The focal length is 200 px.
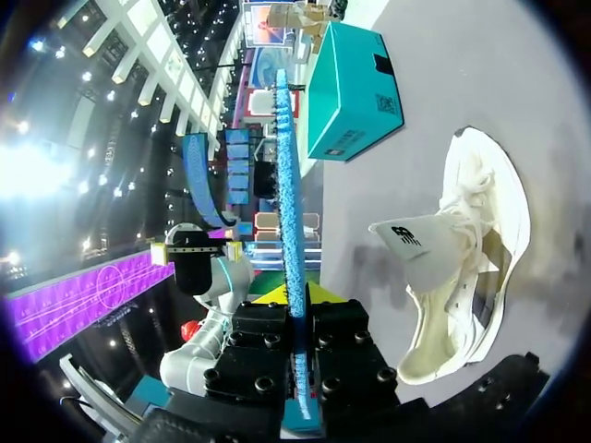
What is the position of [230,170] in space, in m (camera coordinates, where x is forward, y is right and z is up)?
(7.303, -2.725, 1.662)

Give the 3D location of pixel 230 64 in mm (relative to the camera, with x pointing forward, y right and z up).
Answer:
(6496, -3073, 6612)

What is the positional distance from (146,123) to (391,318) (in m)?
7.310

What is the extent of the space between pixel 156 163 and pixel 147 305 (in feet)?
16.439

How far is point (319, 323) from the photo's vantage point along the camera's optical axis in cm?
7.1

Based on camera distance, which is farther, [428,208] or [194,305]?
[194,305]

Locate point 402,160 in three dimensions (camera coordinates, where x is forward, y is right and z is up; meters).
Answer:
(0.346, 0.207, 0.105)

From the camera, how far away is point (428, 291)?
0.349 ft

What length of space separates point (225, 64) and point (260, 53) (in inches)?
71.71

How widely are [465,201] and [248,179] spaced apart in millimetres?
7731

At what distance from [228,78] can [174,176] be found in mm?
4905

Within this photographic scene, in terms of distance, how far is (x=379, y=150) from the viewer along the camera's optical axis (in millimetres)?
438

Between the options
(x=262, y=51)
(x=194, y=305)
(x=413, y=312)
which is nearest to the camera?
(x=413, y=312)

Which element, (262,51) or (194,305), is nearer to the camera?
(262,51)

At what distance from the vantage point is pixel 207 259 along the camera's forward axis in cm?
28.6

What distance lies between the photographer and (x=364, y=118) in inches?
12.90

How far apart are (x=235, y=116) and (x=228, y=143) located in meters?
1.225

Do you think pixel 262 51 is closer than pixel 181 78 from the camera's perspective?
No

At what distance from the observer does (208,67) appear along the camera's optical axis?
20.112 ft

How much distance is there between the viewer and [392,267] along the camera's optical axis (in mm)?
374

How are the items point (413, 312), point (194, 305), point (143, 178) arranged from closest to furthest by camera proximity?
point (413, 312) → point (143, 178) → point (194, 305)

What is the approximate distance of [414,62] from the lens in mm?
244

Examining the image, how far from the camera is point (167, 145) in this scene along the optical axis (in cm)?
572.8
